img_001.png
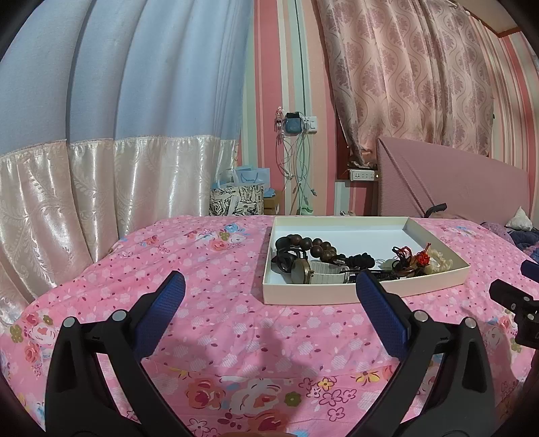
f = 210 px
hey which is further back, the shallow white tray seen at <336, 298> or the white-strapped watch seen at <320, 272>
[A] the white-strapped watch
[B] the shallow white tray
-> [A]
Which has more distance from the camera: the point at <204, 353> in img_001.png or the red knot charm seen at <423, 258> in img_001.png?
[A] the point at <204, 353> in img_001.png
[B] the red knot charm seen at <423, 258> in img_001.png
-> [B]
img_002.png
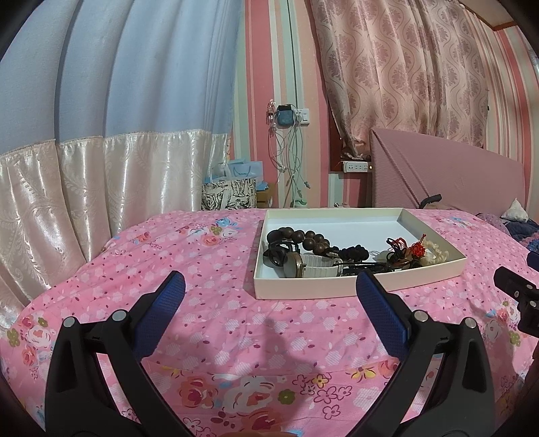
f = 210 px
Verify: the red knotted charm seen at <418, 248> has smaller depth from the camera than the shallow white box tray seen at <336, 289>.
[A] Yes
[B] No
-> [B]
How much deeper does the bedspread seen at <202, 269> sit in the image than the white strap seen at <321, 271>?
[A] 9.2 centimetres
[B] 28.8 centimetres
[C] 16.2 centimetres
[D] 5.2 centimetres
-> [D]
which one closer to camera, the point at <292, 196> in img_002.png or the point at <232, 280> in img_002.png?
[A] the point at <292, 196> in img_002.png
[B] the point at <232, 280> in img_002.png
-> [B]
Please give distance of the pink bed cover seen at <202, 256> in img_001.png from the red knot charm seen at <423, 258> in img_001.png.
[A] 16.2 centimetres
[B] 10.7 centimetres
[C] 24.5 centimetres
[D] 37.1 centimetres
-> [D]
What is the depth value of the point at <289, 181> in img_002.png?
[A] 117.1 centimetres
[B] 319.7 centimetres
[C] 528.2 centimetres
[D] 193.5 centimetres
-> [A]
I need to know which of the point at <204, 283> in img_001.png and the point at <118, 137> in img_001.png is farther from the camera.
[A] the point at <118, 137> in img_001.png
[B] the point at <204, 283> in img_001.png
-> [A]
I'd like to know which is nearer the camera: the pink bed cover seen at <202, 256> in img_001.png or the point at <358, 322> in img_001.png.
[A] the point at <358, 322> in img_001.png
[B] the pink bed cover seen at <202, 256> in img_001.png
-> [A]
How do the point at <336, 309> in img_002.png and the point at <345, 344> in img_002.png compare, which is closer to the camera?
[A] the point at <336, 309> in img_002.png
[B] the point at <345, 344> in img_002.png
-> [B]
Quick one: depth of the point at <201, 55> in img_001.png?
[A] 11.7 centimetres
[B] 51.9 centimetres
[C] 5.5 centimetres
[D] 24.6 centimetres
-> [B]
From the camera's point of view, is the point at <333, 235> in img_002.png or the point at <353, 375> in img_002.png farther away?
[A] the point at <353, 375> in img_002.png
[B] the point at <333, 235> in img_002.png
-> [B]
